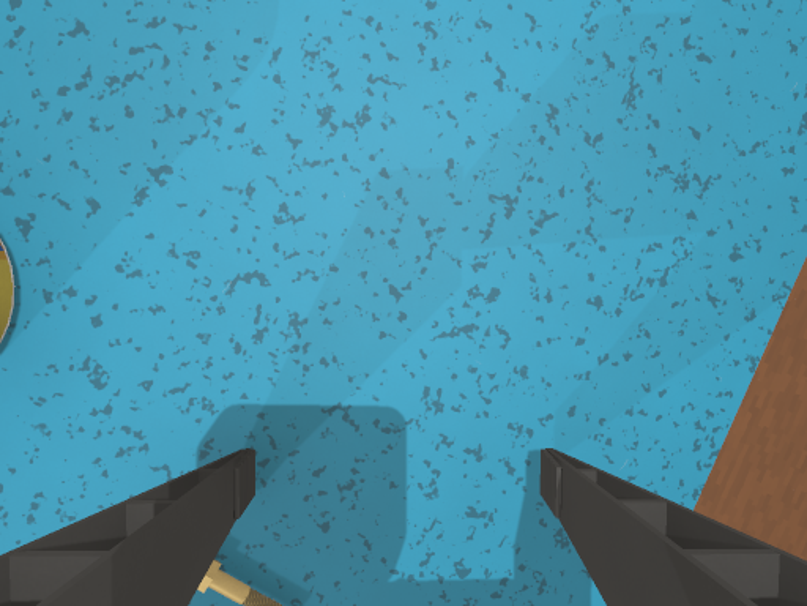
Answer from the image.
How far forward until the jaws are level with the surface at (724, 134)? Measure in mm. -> 21
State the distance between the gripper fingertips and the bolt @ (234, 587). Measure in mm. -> 69
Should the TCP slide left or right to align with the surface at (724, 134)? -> right
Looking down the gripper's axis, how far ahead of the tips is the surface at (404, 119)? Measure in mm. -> 8
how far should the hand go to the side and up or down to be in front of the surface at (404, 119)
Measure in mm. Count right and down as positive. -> 2, -128
